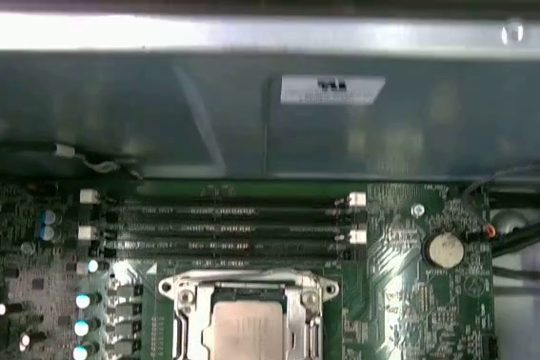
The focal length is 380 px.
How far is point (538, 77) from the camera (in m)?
0.11
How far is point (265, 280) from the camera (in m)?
0.21
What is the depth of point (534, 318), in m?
0.23
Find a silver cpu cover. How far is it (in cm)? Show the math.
Location: (227, 338)
Edge pixels: (173, 337), (322, 337)
Apparent size = 322 - 173 = 149 px
True size ≈ 8.2 cm
Distance from the camera = focal length * true size / apparent size = 380 * 8.2 / 149 = 20.9 cm
